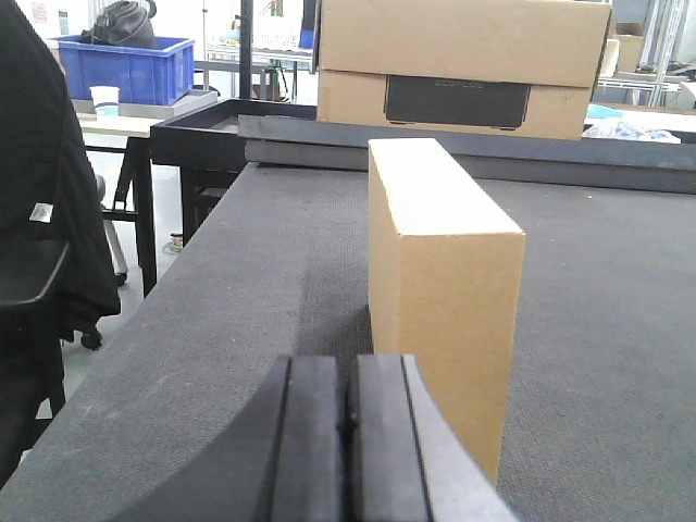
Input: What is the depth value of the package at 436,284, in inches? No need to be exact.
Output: Approx. 9 inches.
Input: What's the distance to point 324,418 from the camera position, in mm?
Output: Approx. 89 millimetres.
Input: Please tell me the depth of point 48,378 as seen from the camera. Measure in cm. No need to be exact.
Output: Approx. 89 centimetres.
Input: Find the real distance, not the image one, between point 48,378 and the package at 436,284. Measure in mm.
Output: Approx. 859 millimetres.
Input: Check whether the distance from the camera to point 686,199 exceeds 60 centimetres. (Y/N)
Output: Y.
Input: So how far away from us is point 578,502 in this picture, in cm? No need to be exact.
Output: Approx. 29 centimetres.
